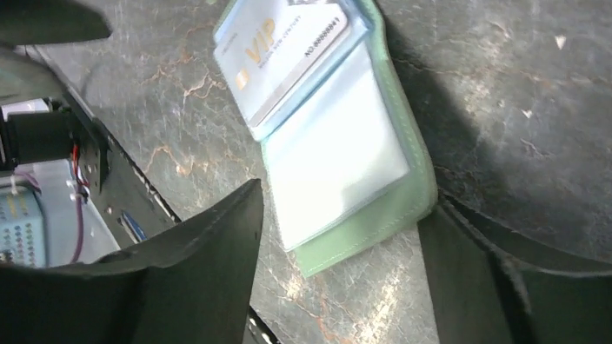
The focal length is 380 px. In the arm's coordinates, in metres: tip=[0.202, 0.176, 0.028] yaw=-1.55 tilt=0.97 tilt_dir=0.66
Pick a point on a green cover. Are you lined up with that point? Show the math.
Green cover: at (403, 205)
Spot straight below the gripper: (349, 183)
Error right in the image ~ 0.028 m
Error up in the image ~ -0.003 m
Image right, in the arm's axes = (cos(yaw), sin(yaw)) = (cos(-1.55), sin(-1.55)) = (0.021, -1.000)
Image up, in the arm's axes = (-sin(yaw), cos(yaw)) = (1.000, 0.021)
Move = error right * image right + error up * image up = 0.028 * (0.021, -1.000) + (-0.003) * (1.000, 0.021) = (-0.002, -0.028) m
Target = tip + move = (0.202, 0.176) + (-0.002, -0.028) = (0.200, 0.148) m
Length of the move = sqrt((-0.002)**2 + (-0.028)**2) = 0.028 m
Lined up (within 0.02 m)? 0.028 >= 0.02, so no
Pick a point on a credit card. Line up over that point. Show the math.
Credit card: at (288, 24)
Spot straight below the gripper: (349, 183)
Error right in the image ~ -0.045 m
Error up in the image ~ 0.068 m
Image right, in the arm's axes = (cos(yaw), sin(yaw)) = (cos(-1.55), sin(-1.55)) = (0.021, -1.000)
Image up, in the arm's axes = (-sin(yaw), cos(yaw)) = (1.000, 0.021)
Move = error right * image right + error up * image up = -0.045 * (0.021, -1.000) + 0.068 * (1.000, 0.021) = (0.067, 0.046) m
Target = tip + move = (0.202, 0.176) + (0.067, 0.046) = (0.269, 0.222) m
Length of the move = sqrt(0.067**2 + 0.046**2) = 0.081 m
Lined up to begin with (within 0.02 m)? 0.081 >= 0.02, so no
